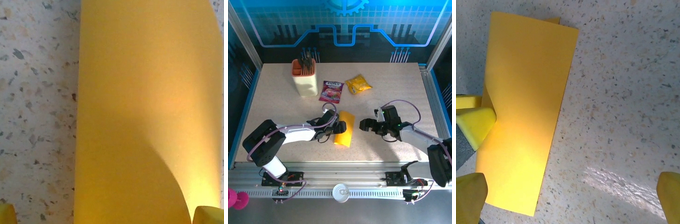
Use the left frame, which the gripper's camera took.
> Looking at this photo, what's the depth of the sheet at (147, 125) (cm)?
It's about 9.3 centimeters away.
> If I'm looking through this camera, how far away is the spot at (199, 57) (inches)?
It's about 4.2 inches away.
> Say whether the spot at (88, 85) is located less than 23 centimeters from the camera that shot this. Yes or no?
yes
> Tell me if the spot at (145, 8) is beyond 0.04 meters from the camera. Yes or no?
yes
